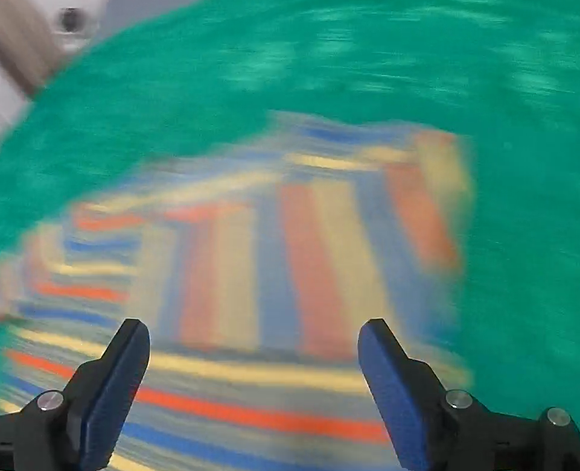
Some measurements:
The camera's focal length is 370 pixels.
[request] Estimate the distance from the camera to the spot at (x=527, y=217). [meters] Answer in a sentence.
[reply] I'd say 0.189 m.
[request] Along the viewing direction, how far away is the spot at (x=253, y=470) (meters)? Tell me briefly.
[reply] Roughly 0.159 m from the viewpoint.
[request] How far does the spot at (x=337, y=131) lie from the point of view of this shot (meters)? Tell me briefly.
[reply] Close to 0.278 m.
[request] Looking at this photo, what's the depth of the spot at (x=208, y=70) (meters)? Tell me briefly.
[reply] 0.453 m or so.
[request] Compute the norm of the vector from the spot at (x=186, y=362) to the spot at (x=519, y=143). [meters] Tell me briefly.
[reply] About 0.263 m.
[request] Distance of the spot at (x=186, y=362) from the lens (meters)? Answer in a sentence.
[reply] I'd estimate 0.209 m.
